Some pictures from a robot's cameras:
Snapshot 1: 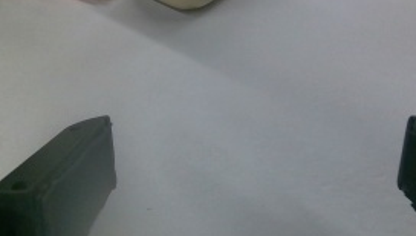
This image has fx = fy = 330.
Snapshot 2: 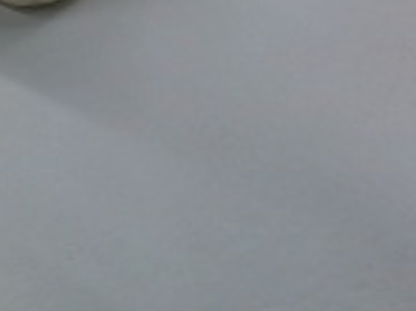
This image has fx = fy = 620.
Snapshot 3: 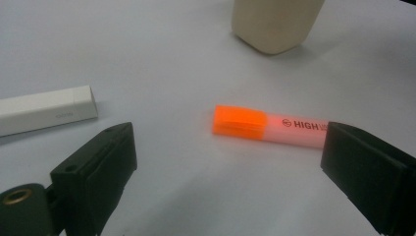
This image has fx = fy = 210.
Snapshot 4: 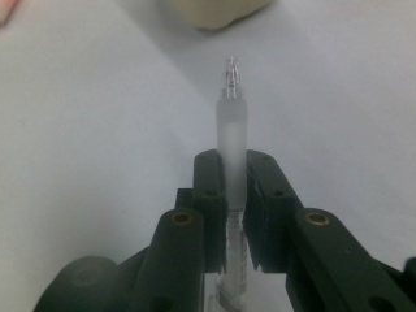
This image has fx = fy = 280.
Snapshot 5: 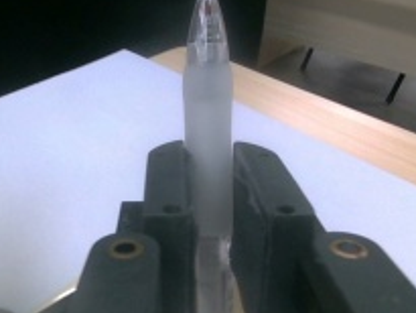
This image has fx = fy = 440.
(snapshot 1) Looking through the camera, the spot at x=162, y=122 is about 17.1 cm away.
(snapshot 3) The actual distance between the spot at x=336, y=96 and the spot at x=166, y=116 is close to 17.5 cm.
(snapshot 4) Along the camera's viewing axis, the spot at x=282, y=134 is 17.5 cm out.
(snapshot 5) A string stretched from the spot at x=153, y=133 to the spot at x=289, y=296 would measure 33.2 cm.
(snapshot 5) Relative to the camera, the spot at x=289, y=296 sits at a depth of 7.7 cm.
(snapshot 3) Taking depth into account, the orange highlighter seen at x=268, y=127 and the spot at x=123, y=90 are 13.1 cm apart.
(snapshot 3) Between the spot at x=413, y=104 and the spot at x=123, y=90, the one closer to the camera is the spot at x=123, y=90.
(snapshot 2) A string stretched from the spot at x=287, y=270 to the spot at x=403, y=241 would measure 3.3 cm.
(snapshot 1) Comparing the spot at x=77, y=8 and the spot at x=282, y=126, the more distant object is the spot at x=77, y=8.
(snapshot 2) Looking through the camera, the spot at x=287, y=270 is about 16.6 cm away.
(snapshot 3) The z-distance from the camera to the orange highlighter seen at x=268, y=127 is 16.4 cm.
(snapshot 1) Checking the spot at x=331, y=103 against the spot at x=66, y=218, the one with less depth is the spot at x=66, y=218.
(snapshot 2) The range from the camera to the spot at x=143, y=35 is 22.6 cm.
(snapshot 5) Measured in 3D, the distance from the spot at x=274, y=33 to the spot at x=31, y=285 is 158.1 cm.
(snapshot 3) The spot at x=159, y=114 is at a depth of 17.9 cm.
